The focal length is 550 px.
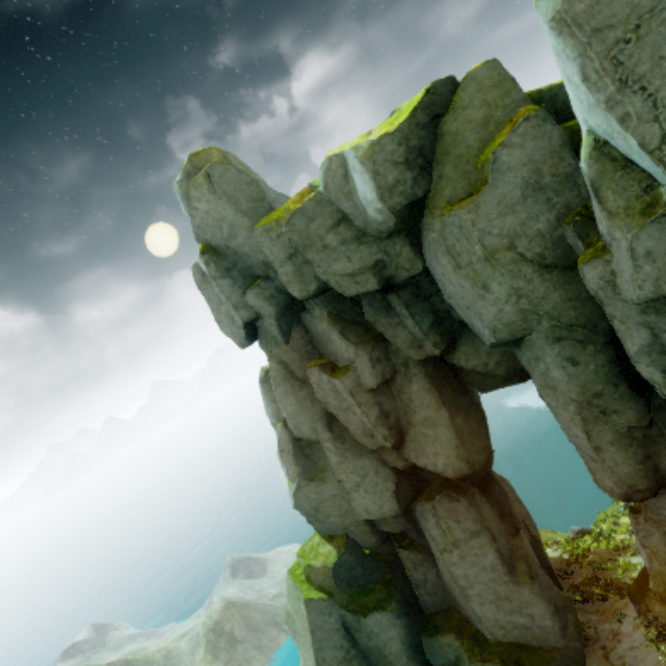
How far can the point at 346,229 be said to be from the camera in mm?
13570

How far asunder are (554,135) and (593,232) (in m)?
2.19

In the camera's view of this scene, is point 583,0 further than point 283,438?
No

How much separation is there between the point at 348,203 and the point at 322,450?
8904 mm

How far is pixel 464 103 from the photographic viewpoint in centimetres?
1175

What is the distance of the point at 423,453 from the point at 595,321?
769cm

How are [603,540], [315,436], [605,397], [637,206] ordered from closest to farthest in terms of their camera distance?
[637,206], [605,397], [315,436], [603,540]

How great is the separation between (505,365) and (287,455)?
8.34 metres

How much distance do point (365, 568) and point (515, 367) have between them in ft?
32.2

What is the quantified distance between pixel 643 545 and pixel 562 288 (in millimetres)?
6542

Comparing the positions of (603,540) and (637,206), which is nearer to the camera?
(637,206)

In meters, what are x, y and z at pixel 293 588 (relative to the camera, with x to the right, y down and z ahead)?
(-1.45, 9.42, 18.93)

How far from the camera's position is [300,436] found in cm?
1828

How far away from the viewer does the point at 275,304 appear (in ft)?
56.4

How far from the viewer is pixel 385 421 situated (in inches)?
645

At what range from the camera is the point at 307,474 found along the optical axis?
18.6 meters

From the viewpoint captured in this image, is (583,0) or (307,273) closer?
(583,0)

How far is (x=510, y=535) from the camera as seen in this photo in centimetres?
1746

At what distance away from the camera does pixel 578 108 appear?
8.87 meters

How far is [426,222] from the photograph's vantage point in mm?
11440

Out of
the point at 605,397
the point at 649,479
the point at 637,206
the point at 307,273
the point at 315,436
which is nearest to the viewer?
the point at 637,206

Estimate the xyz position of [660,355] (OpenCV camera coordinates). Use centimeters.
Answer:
(514, 43, 921)

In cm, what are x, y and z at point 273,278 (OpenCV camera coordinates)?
(-193, -160, 1728)
